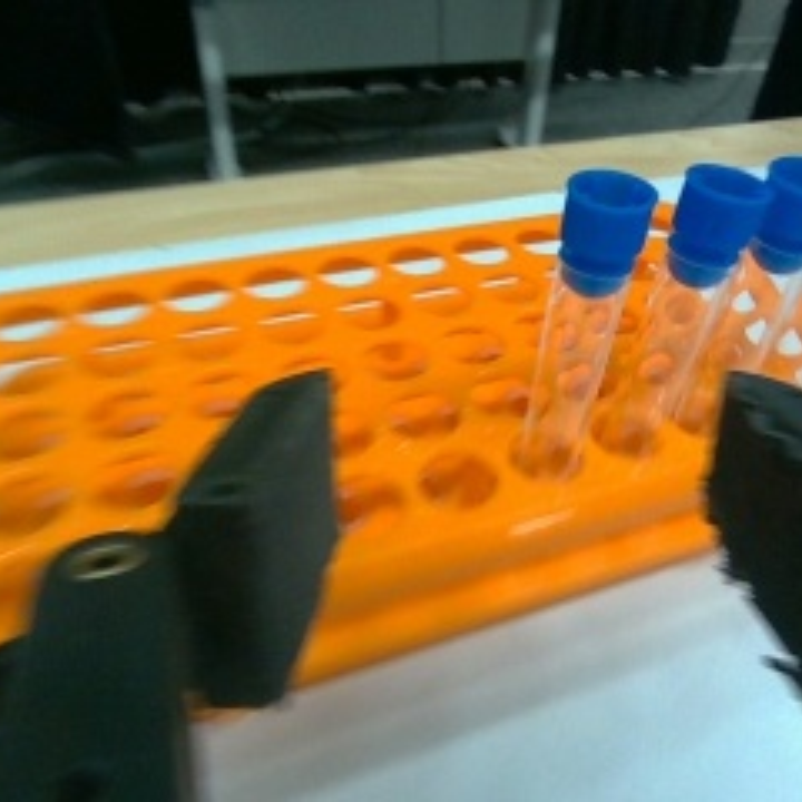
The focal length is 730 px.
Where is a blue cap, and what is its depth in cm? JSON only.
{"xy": [613, 195], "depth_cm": 14.0}
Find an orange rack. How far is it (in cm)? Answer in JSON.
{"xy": [101, 372], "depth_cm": 18.8}
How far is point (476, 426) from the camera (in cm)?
17.8
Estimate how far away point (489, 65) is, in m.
2.148
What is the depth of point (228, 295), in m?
0.212
